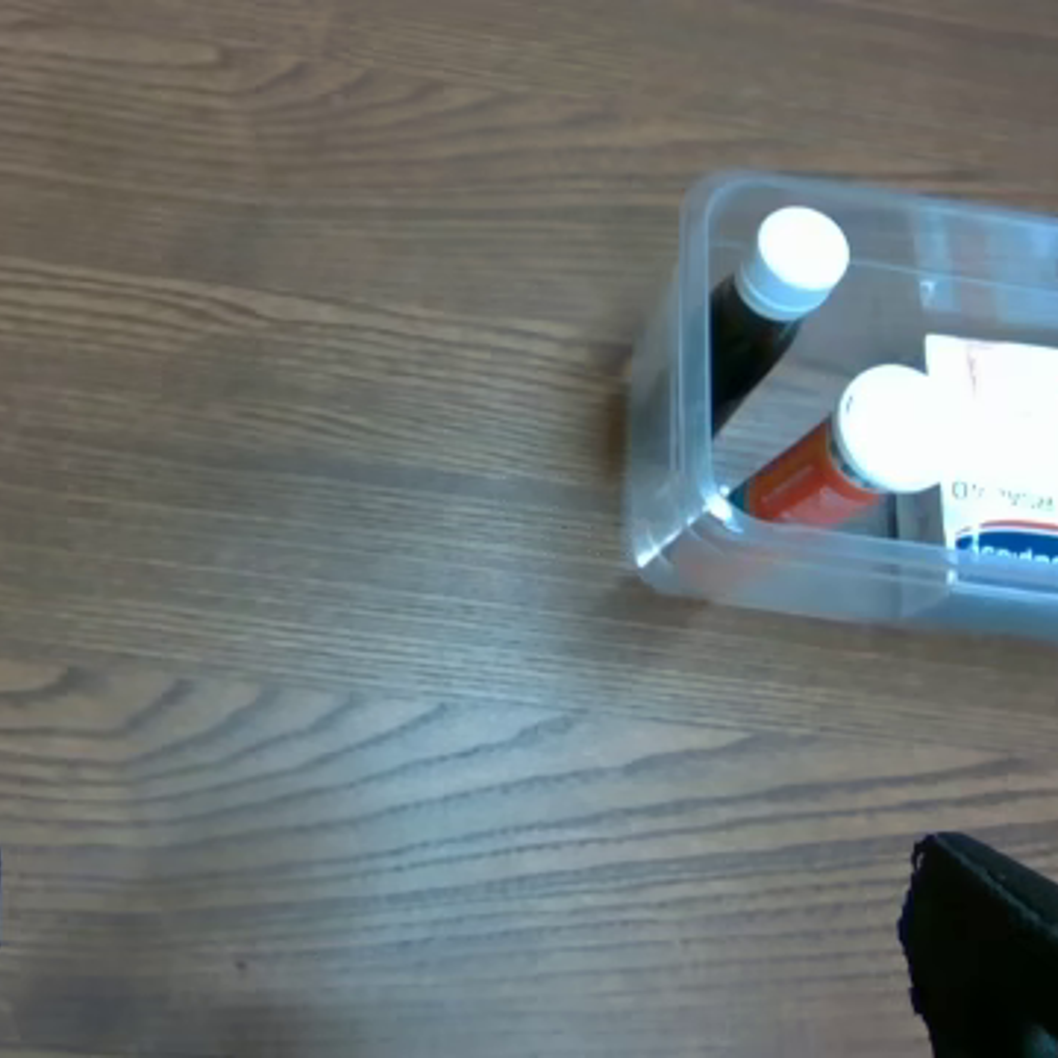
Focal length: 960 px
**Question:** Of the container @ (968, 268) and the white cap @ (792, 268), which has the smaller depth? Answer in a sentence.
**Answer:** Between the container @ (968, 268) and the white cap @ (792, 268), the one that comes first in depth is the white cap.

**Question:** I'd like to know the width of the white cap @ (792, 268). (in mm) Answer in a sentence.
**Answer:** In reality, the white cap @ (792, 268) is 26 millimetres wide.

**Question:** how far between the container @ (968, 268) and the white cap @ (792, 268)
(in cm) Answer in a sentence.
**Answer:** The distance from the container @ (968, 268) to the white cap @ (792, 268) is 10.8 centimetres.

